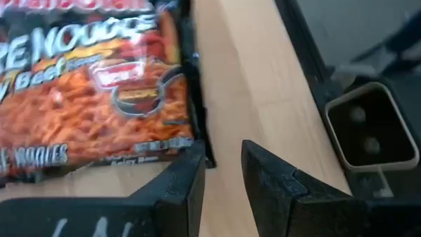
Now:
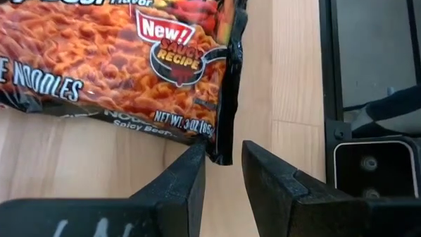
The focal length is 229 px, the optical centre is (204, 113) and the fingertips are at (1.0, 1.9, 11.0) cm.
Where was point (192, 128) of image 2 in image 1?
[172, 145]
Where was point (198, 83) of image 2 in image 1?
[163, 106]
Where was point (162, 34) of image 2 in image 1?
[117, 78]
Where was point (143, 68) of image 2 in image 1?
[111, 112]
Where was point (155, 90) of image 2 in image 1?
[127, 127]
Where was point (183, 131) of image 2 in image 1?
[165, 151]
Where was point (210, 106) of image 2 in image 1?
[181, 121]
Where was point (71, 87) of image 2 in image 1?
[59, 151]
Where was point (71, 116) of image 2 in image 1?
[74, 172]
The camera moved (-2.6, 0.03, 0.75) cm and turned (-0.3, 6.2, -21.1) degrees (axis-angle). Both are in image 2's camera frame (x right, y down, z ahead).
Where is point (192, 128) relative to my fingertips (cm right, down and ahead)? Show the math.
Match in image 1: (172, 145)
Lens distortion: small
Without the rotation = (172, 145) rotated by (0.3, -6.2, 21.1) degrees = (137, 126)
Parallax in x = 137 - 192 = -55 px
Pixels from centre = 137 - 204 = -67 px
Depth = (focal length * move right - pixels from centre * move ahead) / parallax = (229 * (-2.6) - (-67) * 0.75) / (-55) = (-595.4 - (-50.25)) / (-55) = -545.15 / (-55) = 9.9 cm
Right of the camera = (x - centre x) * depth / focal length = (192 - 204) * 9.9 / 229 = -0.5 cm
Down from the camera = (y - centre y) * depth / focal length = (128 - 113) * 9.9 / 229 = 0.6 cm
Offset = (right, down, depth) - fingertips = (-0.5, 0.6, 9.9) - (1.0, 1.9, 11.0) = (-1.5, -1.3, -1.1) cm
Would closing now pinch that exact spot? maybe
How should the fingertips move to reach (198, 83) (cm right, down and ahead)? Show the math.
Match in image 1: (163, 106)
Lens distortion: small
Without the rotation = (163, 106) rotated by (0.3, -6.2, 21.1) degrees = (143, 85)
Parallax in x = 143 - 198 = -55 px
Pixels from centre = 143 - 204 = -61 px
Depth = (focal length * move right - pixels from centre * move ahead) / parallax = (229 * (-2.6) - (-61) * 0.75) / (-55) = (-595.4 - (-45.75)) / (-55) = -549.65 / (-55) = 10.0 cm
Right of the camera = (x - centre x) * depth / focal length = (198 - 204) * 10.0 / 229 = -0.3 cm
Down from the camera = (y - centre y) * depth / focal length = (83 - 113) * 10.0 / 229 = -1.3 cm
Offset = (right, down, depth) - fingertips = (-0.3, -1.3, 10.0) - (1.0, 1.9, 11.0) = (-1.3, -3.2, -1.0) cm
Would closing now pinch that exact spot? no
